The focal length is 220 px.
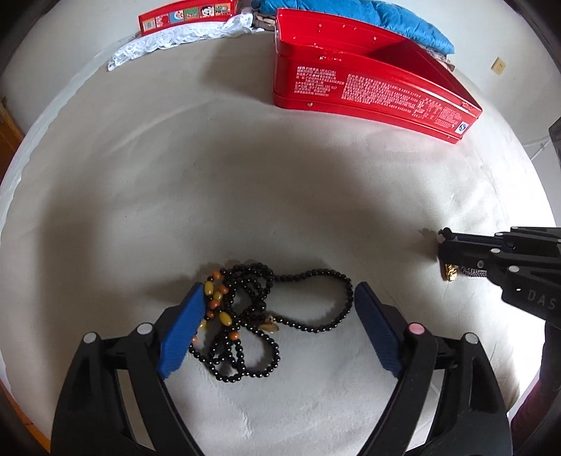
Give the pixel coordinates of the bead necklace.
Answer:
(259, 316)

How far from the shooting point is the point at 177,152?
150mm

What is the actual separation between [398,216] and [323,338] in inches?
3.99

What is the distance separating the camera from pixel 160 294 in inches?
4.34

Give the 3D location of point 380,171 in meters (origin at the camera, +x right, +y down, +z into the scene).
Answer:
(0.080, -0.049, 0.158)

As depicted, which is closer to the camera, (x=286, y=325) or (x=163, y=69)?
(x=286, y=325)

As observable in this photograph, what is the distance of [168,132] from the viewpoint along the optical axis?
15.8 centimetres

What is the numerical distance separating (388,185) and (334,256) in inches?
3.07

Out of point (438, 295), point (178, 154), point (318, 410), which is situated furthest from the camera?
point (178, 154)

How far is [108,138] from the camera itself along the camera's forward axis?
0.508ft

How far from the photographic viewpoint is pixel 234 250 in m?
0.125

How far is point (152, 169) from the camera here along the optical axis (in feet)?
0.466

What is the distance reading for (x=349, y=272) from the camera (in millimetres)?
125

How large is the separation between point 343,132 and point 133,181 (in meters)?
0.180

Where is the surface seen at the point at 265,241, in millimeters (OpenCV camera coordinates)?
(-9, 6, 128)

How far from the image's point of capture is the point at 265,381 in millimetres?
98

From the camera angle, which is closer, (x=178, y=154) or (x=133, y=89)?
(x=178, y=154)

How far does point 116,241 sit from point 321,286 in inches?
5.54
